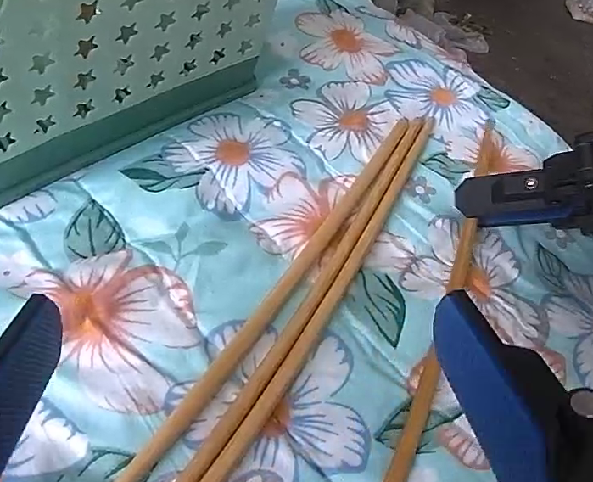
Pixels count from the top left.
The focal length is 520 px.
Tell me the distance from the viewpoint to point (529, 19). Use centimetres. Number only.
185.6
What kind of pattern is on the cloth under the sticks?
The cloth has a pattern of large flowers and green leaves on a light blue background.
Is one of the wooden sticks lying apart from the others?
Yes, one stick lies apart, to the right of the other sticks.
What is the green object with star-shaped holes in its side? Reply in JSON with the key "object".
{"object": "plastic basket"}
